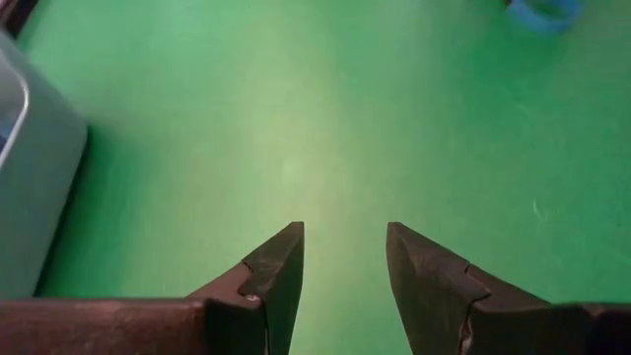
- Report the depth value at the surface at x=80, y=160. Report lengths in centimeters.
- Approx. 30.2 centimeters
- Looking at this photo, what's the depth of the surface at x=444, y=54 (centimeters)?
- Approx. 31.1 centimeters
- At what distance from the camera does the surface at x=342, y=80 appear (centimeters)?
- Approx. 31.0 centimeters
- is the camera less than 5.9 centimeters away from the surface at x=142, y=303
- Yes
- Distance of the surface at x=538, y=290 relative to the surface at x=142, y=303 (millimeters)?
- Approx. 260 millimeters
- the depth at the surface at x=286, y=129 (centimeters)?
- Approx. 29.3 centimeters
